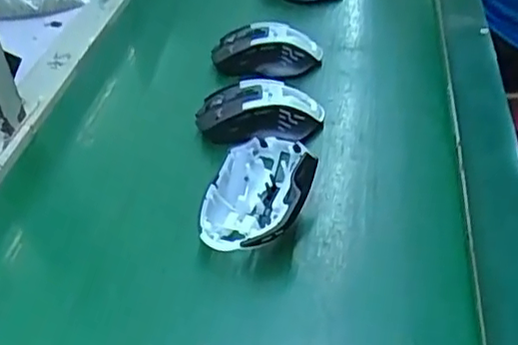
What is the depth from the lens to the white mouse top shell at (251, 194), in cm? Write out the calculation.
Edges: (204, 194), (309, 194)
Real size across the line of sight ≈ 8.2 cm
Size in pixels = 309 - 204 = 105 px
Focal length ≈ 620 px
Depth = focal length * real size / size in pixels = 620 * 8.2 / 105 = 48.4 cm
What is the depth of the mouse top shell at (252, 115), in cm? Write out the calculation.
Edges: (195, 115), (324, 110)
Real size across the line of sight ≈ 12.1 cm
Size in pixels = sqrt((324 - 195)^2 + (115 - 110)^2) = 129 px
Depth = focal length * real size / size in pixels = 620 * 12.1 / 129 = 58.2 cm
